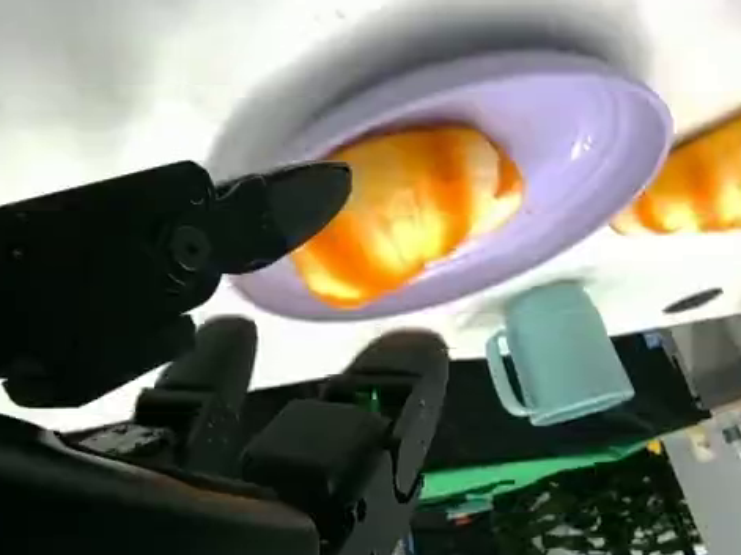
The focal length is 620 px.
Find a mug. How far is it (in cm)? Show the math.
Position in the image: (570, 370)
Endpoints: (494, 383), (605, 332)
Size in pixels = sqrt((605 - 494)^2 + (383 - 332)^2) = 122 px
Real size ≈ 9.0 cm
Distance from the camera = focal length * real size / size in pixels = 620 * 9.0 / 122 = 45.7 cm
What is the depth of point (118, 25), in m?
0.168
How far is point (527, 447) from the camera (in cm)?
95.5
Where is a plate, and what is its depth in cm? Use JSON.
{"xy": [587, 132], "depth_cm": 25.8}
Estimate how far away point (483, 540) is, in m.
3.171
